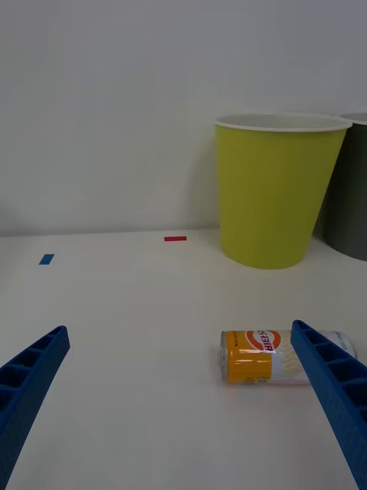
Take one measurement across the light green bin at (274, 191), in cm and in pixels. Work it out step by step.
Real size ≈ 28.1 cm
Edge pixels: (280, 268), (283, 114)
Size in the image = sqrt((283 - 280)^2 + (268 - 114)^2) = 154 px
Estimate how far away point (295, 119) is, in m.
0.539
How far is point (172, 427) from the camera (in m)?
0.276
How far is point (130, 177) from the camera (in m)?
0.597
